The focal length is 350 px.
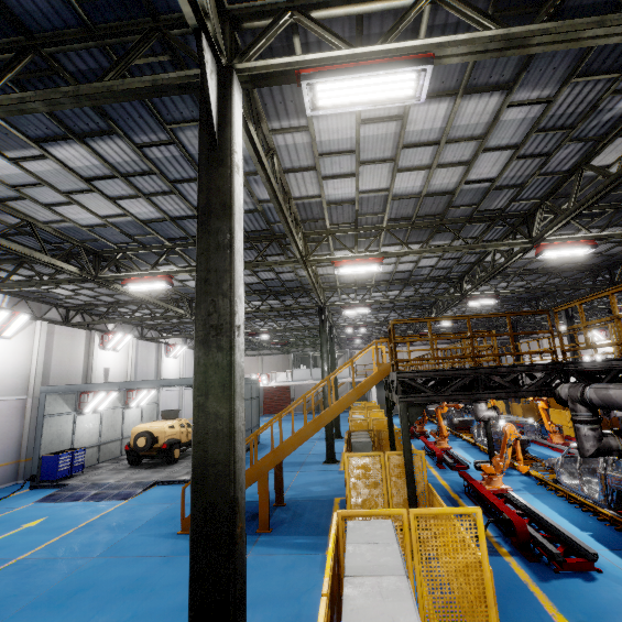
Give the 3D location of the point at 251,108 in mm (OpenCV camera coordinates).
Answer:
(-1022, -3510, 6047)

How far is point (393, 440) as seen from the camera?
12219mm

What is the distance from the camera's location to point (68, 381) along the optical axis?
830 inches

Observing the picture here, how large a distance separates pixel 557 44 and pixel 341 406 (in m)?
9.02

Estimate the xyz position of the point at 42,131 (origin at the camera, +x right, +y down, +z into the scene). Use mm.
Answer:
(-5317, -3566, 7043)

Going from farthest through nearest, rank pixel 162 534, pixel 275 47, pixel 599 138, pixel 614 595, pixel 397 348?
pixel 397 348, pixel 162 534, pixel 599 138, pixel 614 595, pixel 275 47

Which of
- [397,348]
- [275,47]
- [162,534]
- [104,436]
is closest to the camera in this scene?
[275,47]

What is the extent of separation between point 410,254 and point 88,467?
19973 mm

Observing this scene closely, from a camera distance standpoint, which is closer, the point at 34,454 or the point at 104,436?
the point at 34,454

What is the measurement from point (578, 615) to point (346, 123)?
978cm

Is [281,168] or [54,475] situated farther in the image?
[54,475]

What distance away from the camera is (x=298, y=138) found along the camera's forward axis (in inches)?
296

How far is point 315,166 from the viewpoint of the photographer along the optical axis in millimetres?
8512

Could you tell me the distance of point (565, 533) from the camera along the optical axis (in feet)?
26.2

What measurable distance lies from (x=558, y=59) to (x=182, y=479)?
18108 mm

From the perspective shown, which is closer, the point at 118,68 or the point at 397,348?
the point at 118,68

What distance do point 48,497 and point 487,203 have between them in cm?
1986

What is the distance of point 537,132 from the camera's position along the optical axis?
751 cm

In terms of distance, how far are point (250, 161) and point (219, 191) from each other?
4.67 meters

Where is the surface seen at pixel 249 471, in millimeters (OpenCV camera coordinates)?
(-1791, 4692, 10462)

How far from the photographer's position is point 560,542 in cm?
805

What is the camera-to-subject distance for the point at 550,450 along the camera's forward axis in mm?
17627

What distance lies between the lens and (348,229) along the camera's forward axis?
477 inches
